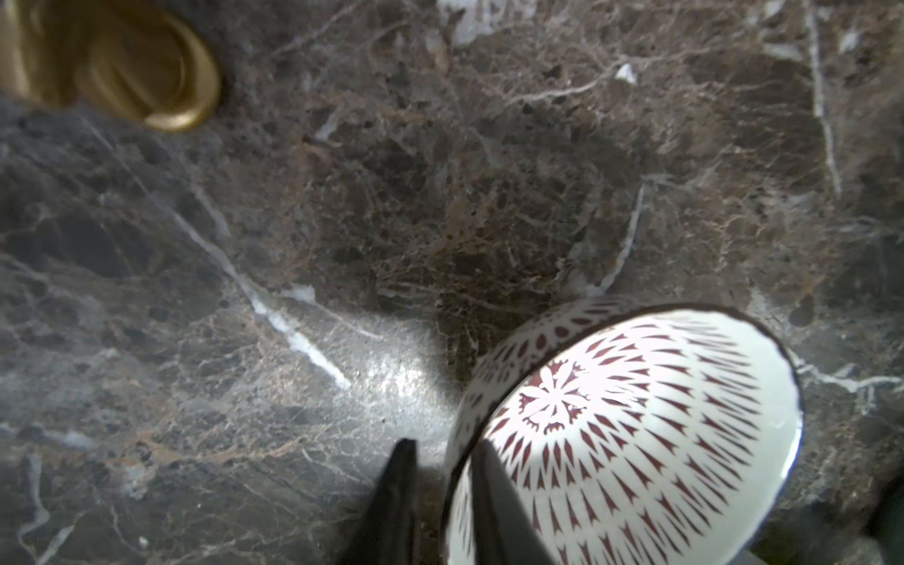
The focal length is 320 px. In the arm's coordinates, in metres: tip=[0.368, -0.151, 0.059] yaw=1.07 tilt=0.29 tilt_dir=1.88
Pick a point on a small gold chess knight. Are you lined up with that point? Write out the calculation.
Small gold chess knight: pixel (117, 53)
Spot straight below the gripper: (444, 453)
Gap right in the image ≈ -0.068 m
Gap up in the image ≈ 0.100 m
Image right, in the arm's axes = (cos(yaw), sin(yaw)) = (cos(1.07), sin(1.07)) = (0.480, 0.877)
Image up, in the arm's axes = (-sin(yaw), cos(yaw)) = (-0.877, 0.480)
Move = gap right × image right + gap up × image up = -0.068 × (0.480, 0.877) + 0.100 × (-0.877, 0.480) = (-0.120, -0.012) m
New position = tip + move = (0.368, -0.151) + (-0.120, -0.012) = (0.248, -0.163) m
Length of the move = √((-0.120)² + (-0.012)²) = 0.121 m
Lined up (within 0.02 m)? 0.121 ≥ 0.02, so no
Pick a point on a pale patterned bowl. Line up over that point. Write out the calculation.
Pale patterned bowl: pixel (635, 408)
Spot straight below the gripper: (444, 453)
Gap right in the image ≈ 0.080 m
Gap up in the image ≈ -0.007 m, after correcting for the viewing angle (in raw pixels, the point is above the landing spot)
Image right, in the arm's axes = (cos(yaw), sin(yaw)) = (cos(1.07), sin(1.07)) = (0.480, 0.877)
Image up, in the arm's axes = (-sin(yaw), cos(yaw)) = (-0.877, 0.480)
Move = gap right × image right + gap up × image up = 0.080 × (0.480, 0.877) + (-0.007) × (-0.877, 0.480) = (0.045, 0.067) m
New position = tip + move = (0.368, -0.151) + (0.045, 0.067) = (0.413, -0.084) m
Length of the move = √(0.045² + 0.067²) = 0.081 m
Lined up before the move (within 0.02 m)? 0.081 ≥ 0.02, so no
